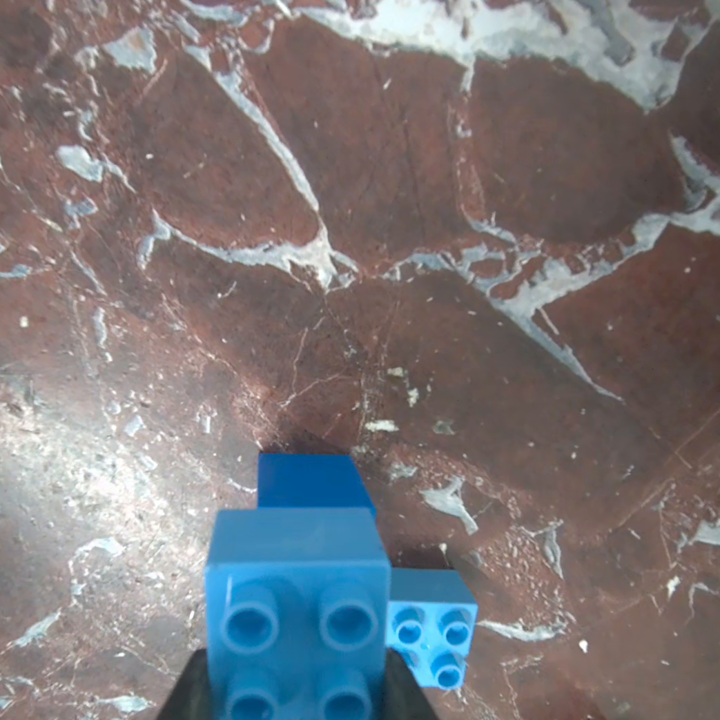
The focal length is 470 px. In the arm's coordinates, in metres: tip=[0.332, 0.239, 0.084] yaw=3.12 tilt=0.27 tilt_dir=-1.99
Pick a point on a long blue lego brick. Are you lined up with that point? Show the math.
Long blue lego brick: at (298, 647)
Spot straight below the gripper: (295, 672)
Error right in the picture ≈ 0.000 m
Error up in the picture ≈ 0.016 m
Picture right, in the arm's axes = (cos(yaw), sin(yaw)) = (cos(3.12), sin(3.12)) = (-1.000, 0.022)
Picture up, in the arm's axes = (-sin(yaw), cos(yaw)) = (-0.022, -1.000)
Move = error right × picture right + error up × picture up = 0.000 × (-1.000, 0.022) + 0.016 × (-0.022, -1.000) = (0.000, -0.016) m
Goal = tip + move = (0.332, 0.239) + (0.000, -0.016) = (0.332, 0.223) m
Distance to move = √(0.000² + (-0.016)²) = 0.016 m
Lined up (within 0.02 m)? 0.016 < 0.02, so yes
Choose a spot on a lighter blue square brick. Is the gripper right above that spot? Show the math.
Lighter blue square brick: at (433, 626)
Spot straight below the gripper: (295, 672)
Error right in the picture ≈ 0.053 m
Error up in the picture ≈ -0.031 m, ignoring height (the point only appears above the landing spot because of the viewpoint)
Picture right, in the arm's axes = (cos(yaw), sin(yaw)) = (cos(3.12), sin(3.12)) = (-1.000, 0.022)
Picture up, in the arm's axes = (-sin(yaw), cos(yaw)) = (-0.022, -1.000)
Move = error right × picture right + error up × picture up = 0.053 × (-1.000, 0.022) + (-0.031) × (-0.022, -1.000) = (-0.052, 0.032) m
Goal = tip + move = (0.332, 0.239) + (-0.052, 0.032) = (0.280, 0.271) m
Distance to move = √((-0.052)² + 0.032²) = 0.061 m
Lined up (within 0.02 m)? 0.061 ≥ 0.02, so no
